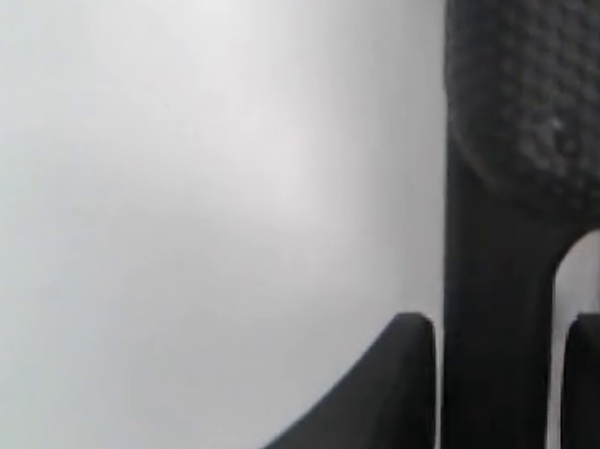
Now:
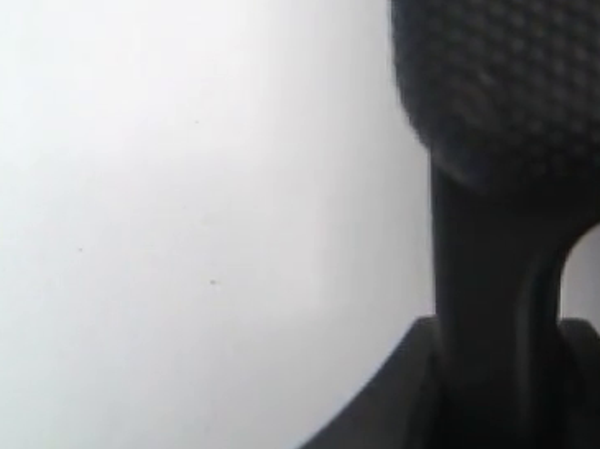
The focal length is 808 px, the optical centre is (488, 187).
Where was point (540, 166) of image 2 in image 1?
moved
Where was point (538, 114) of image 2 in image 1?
moved
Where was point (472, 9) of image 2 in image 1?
moved
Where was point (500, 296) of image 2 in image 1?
moved
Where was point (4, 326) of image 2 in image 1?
out of view
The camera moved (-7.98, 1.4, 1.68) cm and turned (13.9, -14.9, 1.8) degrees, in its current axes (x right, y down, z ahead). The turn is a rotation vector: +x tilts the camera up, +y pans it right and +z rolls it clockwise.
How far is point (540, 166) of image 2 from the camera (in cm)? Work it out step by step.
In image 1: it moved, so can't triangulate
Depth by eye ≈ 7.3 cm
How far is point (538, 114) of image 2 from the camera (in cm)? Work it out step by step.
In image 1: it moved, so can't triangulate
Depth by eye ≈ 7.2 cm
